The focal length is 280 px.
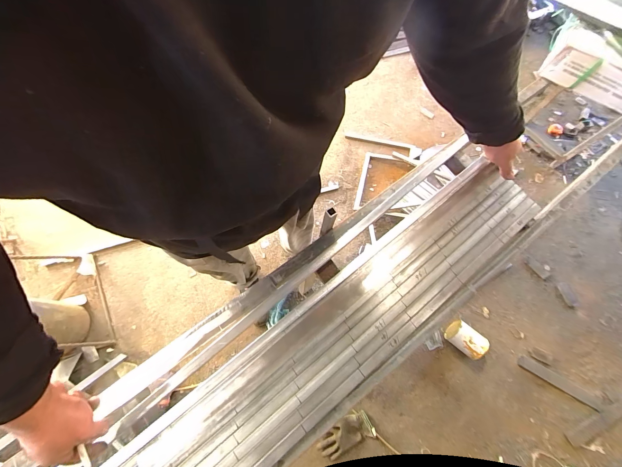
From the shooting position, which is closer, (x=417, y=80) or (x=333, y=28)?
(x=333, y=28)

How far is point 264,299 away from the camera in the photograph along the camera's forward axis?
568 mm

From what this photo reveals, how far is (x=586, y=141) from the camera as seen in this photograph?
121.5 centimetres

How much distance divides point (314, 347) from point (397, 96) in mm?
1433

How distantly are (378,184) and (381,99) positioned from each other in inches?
18.58

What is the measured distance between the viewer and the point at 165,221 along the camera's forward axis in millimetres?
273

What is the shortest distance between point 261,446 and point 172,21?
0.588 meters

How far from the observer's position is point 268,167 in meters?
0.263

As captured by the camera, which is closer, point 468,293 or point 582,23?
point 468,293

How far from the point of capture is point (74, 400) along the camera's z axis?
1.247 ft

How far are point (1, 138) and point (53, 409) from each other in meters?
0.381

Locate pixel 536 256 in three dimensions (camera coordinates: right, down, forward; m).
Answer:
(1.007, 0.105, 1.230)

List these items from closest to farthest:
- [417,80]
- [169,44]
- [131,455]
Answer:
[169,44] → [131,455] → [417,80]

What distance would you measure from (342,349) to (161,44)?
527 millimetres

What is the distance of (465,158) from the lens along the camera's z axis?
681 mm

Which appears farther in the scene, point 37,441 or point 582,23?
point 582,23

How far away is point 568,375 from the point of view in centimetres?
114.8

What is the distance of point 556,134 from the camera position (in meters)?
1.330

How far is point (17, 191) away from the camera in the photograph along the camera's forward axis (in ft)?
0.616

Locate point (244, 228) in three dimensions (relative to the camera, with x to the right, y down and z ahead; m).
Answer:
(-0.091, -0.006, 0.377)

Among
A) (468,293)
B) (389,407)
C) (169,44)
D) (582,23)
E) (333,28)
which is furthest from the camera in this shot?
(389,407)

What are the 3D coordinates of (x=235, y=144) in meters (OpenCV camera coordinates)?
(-0.061, -0.072, 0.225)

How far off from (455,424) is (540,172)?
3.890 ft
